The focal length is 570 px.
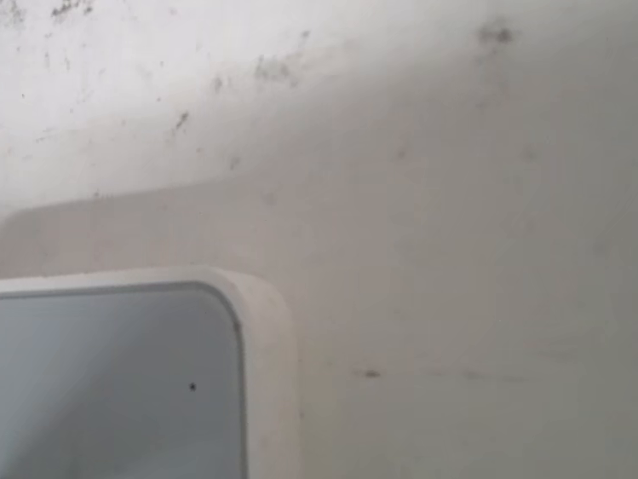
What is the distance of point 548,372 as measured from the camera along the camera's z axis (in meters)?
0.097

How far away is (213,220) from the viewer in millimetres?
109

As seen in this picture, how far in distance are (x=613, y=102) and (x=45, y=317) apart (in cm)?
9.1

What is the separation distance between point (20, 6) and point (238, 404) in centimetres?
10.3

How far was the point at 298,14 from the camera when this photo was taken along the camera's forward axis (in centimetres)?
11.0

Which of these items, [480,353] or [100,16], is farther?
[100,16]

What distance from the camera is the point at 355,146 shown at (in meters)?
0.105

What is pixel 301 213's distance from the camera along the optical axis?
0.106 metres

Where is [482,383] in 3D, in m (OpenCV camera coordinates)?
(0.023, 0.021, 0.098)

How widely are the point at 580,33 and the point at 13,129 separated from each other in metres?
0.107

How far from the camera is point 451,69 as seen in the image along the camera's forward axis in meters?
0.104

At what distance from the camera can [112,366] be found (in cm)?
8.7

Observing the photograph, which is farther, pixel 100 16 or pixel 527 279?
pixel 100 16

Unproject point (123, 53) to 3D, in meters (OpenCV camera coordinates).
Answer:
(-0.041, -0.037, 0.117)

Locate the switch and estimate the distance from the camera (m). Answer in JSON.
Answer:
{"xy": [93, 449], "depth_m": 0.086}

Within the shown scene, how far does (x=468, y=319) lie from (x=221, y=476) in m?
0.045

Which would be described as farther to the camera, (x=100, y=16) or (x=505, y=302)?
(x=100, y=16)

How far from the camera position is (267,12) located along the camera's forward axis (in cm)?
11.1
